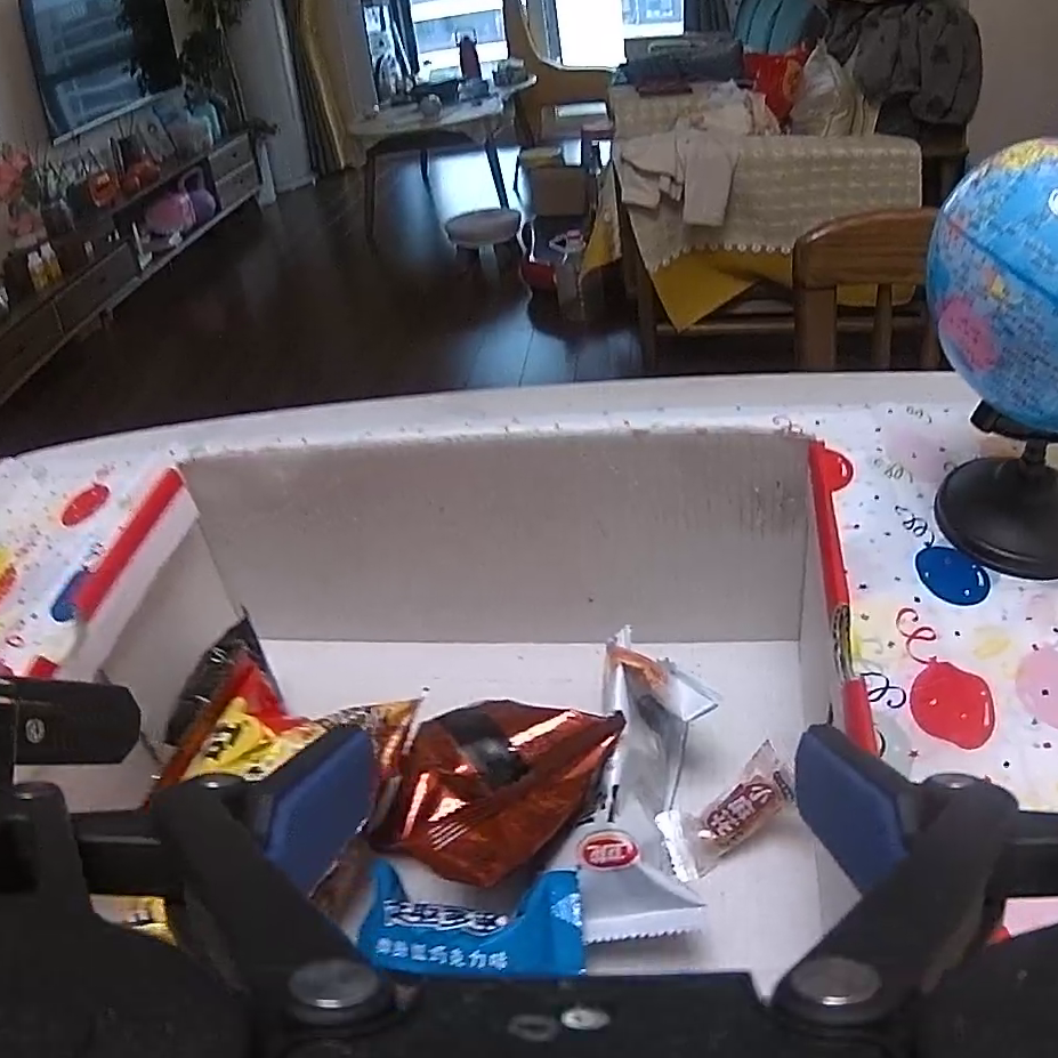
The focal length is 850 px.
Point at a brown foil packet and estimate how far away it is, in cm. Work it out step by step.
Location: (494, 774)
Opposite edges: (410, 746), (574, 814)
Apparent size = sqrt((574 - 410)^2 + (814 - 746)^2) = 178 px
True size: about 5.8 cm
Distance from the camera = focal length * true size / apparent size = 850 * 5.8 / 178 = 27.7 cm
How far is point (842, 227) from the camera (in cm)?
75.4
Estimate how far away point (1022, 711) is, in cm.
32.5
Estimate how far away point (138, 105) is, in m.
3.203
